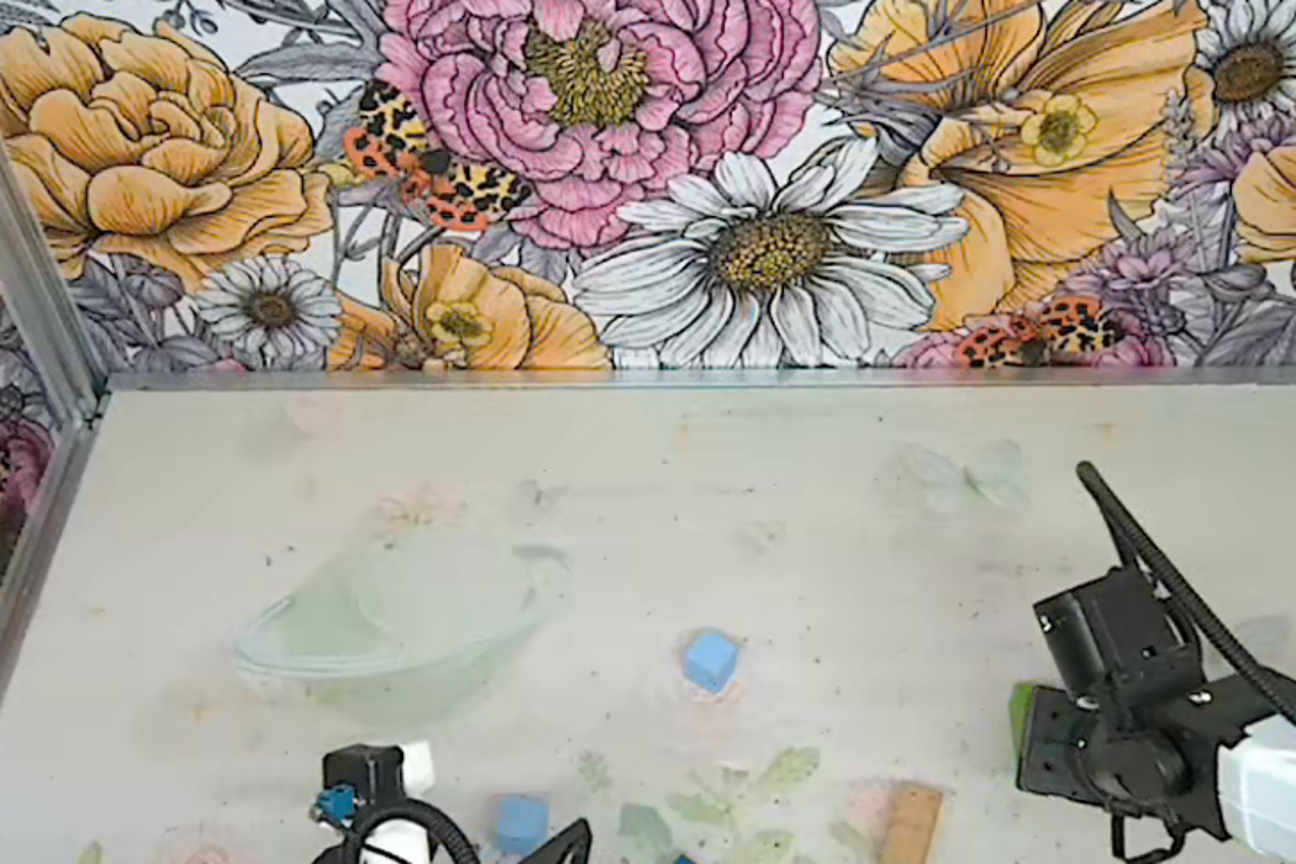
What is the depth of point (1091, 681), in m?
0.74
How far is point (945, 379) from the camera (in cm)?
129.0
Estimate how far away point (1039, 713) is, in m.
0.84
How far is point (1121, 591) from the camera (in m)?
0.73
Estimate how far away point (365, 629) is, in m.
1.07
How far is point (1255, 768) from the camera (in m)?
0.61
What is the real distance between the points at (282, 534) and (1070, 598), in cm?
66.6
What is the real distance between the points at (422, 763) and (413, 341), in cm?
66.7
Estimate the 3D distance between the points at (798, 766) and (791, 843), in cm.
6.0
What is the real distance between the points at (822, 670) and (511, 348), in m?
0.44
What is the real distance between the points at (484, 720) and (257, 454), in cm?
34.7
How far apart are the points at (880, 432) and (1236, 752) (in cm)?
62.5
